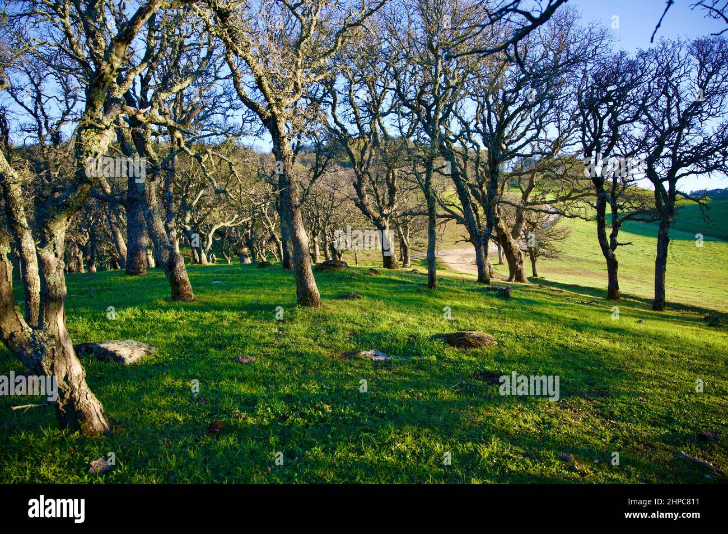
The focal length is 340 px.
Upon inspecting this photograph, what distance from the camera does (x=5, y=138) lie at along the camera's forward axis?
15023mm

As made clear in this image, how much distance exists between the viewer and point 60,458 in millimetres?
4621

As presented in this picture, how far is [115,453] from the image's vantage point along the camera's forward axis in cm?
474

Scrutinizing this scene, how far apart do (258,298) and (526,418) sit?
10.6m

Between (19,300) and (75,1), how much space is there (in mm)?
11304

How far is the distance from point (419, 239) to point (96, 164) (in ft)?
209

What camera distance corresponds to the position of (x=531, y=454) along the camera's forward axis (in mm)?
5238

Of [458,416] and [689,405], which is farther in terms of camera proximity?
[689,405]

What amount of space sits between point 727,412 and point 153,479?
10618mm

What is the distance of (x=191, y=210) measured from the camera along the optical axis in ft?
77.0

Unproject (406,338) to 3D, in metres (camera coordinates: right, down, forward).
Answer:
(1.24, 2.09, 9.90)

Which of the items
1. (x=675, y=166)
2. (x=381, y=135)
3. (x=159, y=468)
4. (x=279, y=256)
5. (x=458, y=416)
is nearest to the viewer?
(x=159, y=468)

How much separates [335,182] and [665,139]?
2620 centimetres

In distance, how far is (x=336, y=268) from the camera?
2138 cm

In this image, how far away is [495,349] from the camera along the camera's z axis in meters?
9.56

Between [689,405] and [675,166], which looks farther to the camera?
[675,166]

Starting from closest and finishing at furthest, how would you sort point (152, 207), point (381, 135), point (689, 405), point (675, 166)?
point (689, 405)
point (152, 207)
point (675, 166)
point (381, 135)

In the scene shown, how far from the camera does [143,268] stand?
19.7 m

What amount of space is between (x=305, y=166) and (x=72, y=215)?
33951 mm

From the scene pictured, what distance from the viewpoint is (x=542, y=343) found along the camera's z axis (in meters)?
10.6

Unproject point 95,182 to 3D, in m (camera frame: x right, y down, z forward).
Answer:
(-4.03, -1.26, 5.06)

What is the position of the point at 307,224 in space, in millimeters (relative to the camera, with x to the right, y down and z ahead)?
(-7644, -5761, 45375)

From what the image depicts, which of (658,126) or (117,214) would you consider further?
(117,214)
